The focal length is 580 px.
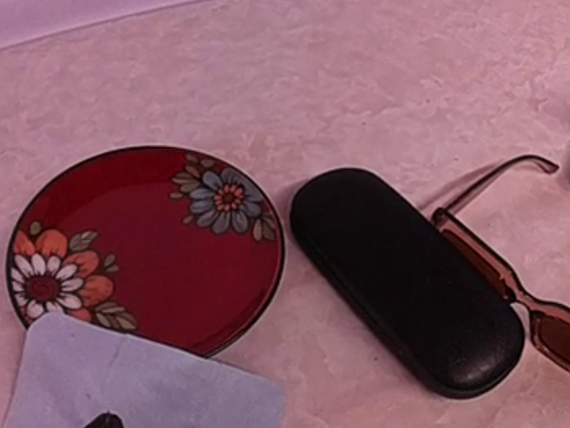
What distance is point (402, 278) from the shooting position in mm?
298

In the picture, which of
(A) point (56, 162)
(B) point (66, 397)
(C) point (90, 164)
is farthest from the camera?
(A) point (56, 162)

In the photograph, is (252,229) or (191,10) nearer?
(252,229)

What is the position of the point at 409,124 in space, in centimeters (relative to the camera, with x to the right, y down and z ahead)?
(9.5, -6.8, 43.1)

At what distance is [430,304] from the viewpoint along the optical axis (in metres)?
0.29

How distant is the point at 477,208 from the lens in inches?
14.80

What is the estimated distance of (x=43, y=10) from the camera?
0.50 meters

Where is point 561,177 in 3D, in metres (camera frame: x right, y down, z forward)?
(0.207, -0.026, 0.400)

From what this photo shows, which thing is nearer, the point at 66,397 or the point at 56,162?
the point at 66,397

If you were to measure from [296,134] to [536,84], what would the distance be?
0.24m

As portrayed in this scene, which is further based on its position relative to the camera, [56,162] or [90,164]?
[56,162]

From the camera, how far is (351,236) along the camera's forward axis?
0.32 m

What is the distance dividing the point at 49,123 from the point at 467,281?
314 millimetres

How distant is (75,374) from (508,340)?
0.22 m

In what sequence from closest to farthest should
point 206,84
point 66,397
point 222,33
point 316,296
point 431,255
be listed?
1. point 66,397
2. point 431,255
3. point 316,296
4. point 206,84
5. point 222,33

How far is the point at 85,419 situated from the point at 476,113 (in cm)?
36.3

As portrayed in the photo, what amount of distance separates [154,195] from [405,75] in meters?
0.24

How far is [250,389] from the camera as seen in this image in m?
0.28

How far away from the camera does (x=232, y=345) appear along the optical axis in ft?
0.98

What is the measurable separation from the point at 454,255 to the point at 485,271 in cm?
1.9

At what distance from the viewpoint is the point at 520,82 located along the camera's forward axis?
1.583ft

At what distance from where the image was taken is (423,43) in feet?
1.69

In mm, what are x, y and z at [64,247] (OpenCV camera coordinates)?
(-130, 21, 325)
